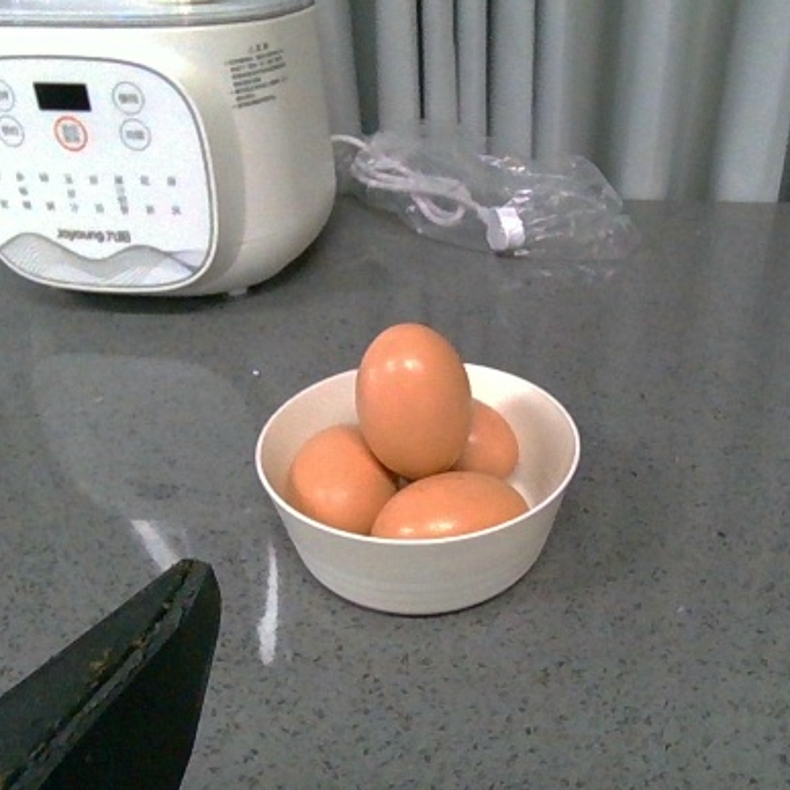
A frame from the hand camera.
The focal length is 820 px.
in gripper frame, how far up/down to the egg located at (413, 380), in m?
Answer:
0.065 metres down
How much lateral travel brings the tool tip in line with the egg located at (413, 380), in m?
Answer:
0.027 metres to the left
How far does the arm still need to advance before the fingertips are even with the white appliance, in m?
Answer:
0.371 metres
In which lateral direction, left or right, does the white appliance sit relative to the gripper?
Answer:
left
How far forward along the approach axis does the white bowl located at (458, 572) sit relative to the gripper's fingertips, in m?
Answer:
0.129 metres
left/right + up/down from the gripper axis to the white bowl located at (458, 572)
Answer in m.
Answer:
0.011 metres to the left, 0.114 metres down
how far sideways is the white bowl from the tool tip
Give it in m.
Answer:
0.011 metres to the left
